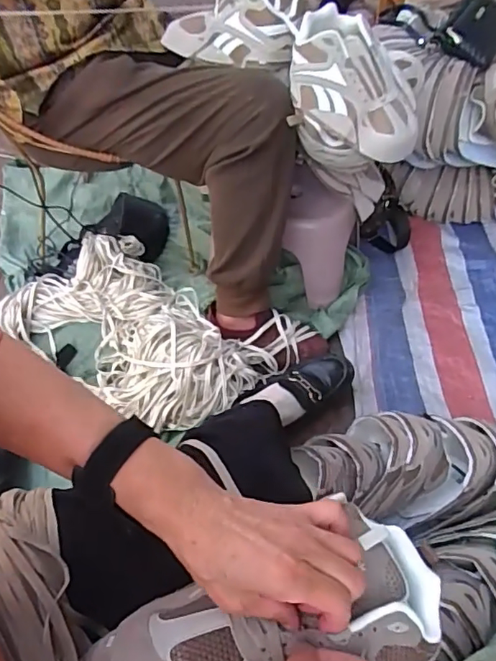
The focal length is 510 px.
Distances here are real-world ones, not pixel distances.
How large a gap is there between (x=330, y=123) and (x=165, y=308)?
18.18 inches

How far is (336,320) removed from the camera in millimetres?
1049

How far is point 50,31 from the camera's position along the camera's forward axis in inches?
31.34

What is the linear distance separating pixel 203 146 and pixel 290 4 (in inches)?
9.26

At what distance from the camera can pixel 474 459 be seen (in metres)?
0.70

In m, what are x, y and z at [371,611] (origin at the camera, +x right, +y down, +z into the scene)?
(0.084, 0.192, 0.339)

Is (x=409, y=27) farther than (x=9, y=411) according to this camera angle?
Yes

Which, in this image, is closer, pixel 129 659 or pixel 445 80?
pixel 129 659

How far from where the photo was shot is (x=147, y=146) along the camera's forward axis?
0.86 metres

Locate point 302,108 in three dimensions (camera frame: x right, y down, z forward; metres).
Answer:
(0.080, -0.323, 0.784)

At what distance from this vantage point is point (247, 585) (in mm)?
307

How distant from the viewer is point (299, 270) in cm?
109.8

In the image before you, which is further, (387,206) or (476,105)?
(387,206)

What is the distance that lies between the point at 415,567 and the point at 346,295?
68.8 centimetres

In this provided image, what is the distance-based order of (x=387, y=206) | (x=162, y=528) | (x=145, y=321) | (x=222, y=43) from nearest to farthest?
(x=162, y=528), (x=222, y=43), (x=145, y=321), (x=387, y=206)

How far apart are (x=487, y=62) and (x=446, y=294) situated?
1.400 ft

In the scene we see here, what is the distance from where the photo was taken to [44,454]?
1.104 feet

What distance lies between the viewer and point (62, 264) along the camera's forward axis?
1.15 m

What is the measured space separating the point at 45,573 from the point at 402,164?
41.12 inches

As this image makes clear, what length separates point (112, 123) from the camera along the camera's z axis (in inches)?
33.54

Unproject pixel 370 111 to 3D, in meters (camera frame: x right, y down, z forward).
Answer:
(0.174, -0.310, 0.767)

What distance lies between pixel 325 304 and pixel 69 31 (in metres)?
0.65

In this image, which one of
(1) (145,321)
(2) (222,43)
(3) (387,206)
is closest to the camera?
(2) (222,43)
